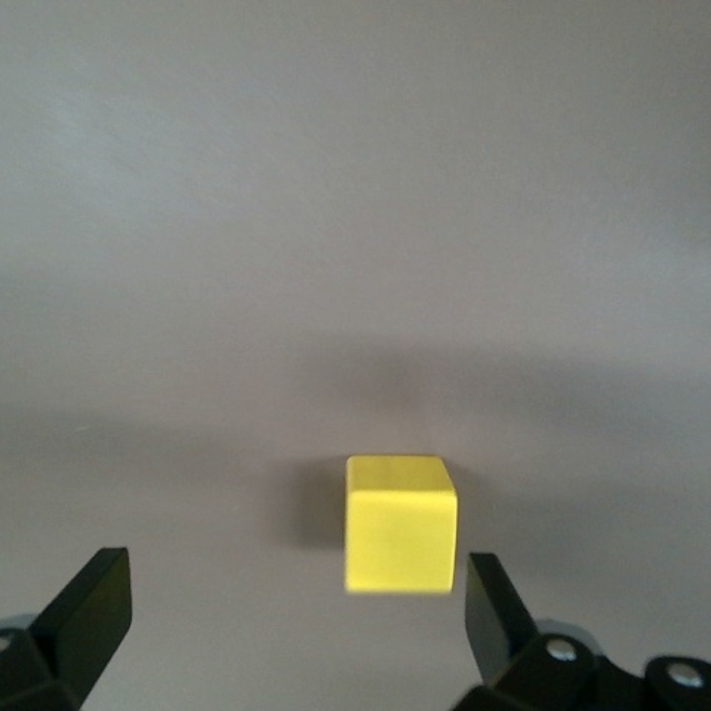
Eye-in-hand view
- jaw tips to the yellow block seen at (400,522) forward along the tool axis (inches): 3.6
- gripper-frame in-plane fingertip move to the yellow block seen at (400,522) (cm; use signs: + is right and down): (+3.8, +2.5)
